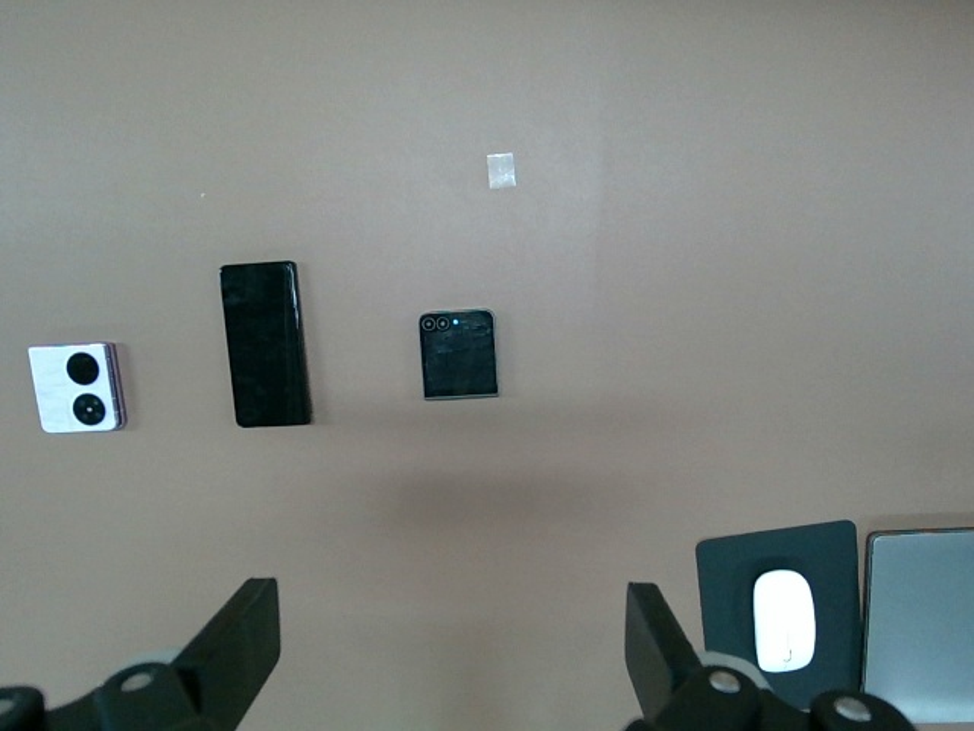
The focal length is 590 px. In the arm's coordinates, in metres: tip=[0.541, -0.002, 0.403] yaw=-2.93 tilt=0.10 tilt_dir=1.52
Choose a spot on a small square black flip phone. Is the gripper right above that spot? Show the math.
Small square black flip phone: pixel (458, 355)
Where the gripper would land: (491, 360)
Offset right in the picture: about -0.031 m
Offset up in the picture: about 0.005 m
Picture right, in the arm's axes = (cos(yaw), sin(yaw)) = (cos(-2.93), sin(-2.93)) = (-0.978, -0.210)
Picture up, in the arm's axes = (-sin(yaw), cos(yaw)) = (0.210, -0.978)
Move = offset right * picture right + offset up * picture up = -0.031 * (-0.978, -0.210) + 0.005 * (0.210, -0.978) = (0.031, 0.002) m
Target = tip + move = (0.541, -0.002) + (0.031, 0.002) = (0.572, 0.000) m
Length of the move = sqrt(0.031^2 + 0.002^2) = 0.031 m
Lined up (within 0.02 m)? 0.031 >= 0.02, so no
